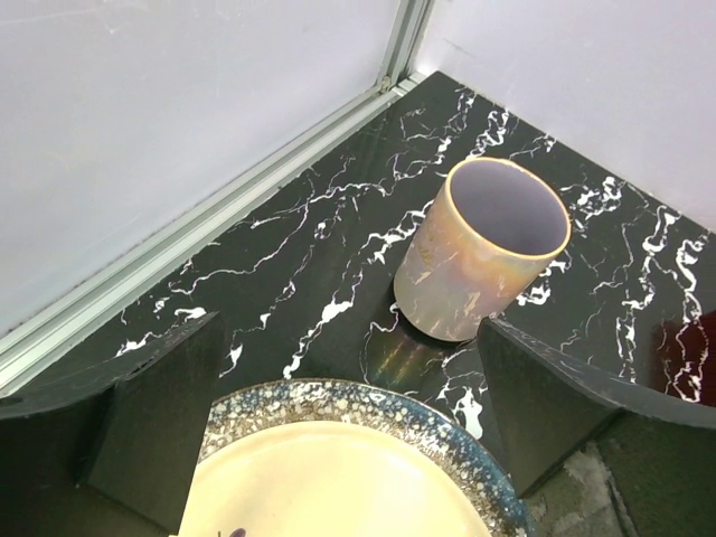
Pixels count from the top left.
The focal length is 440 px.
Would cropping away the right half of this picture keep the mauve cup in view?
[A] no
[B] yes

[A]

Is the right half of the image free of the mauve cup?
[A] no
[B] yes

[A]

